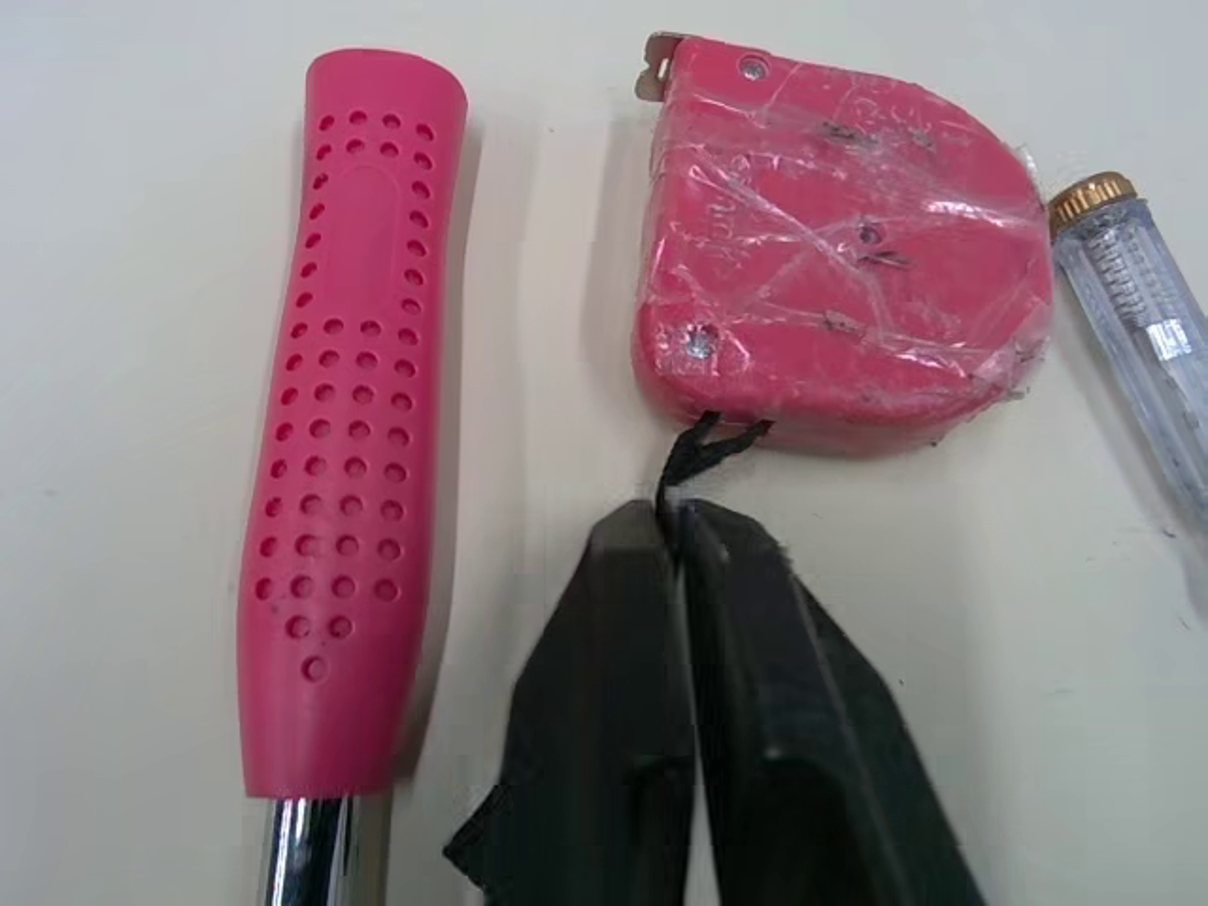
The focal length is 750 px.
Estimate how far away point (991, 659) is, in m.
0.107
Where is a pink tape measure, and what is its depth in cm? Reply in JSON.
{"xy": [842, 263], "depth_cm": 10.4}
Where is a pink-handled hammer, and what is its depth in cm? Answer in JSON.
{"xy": [350, 435], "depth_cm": 9.6}
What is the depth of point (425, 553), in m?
0.097
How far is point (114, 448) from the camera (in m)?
0.106
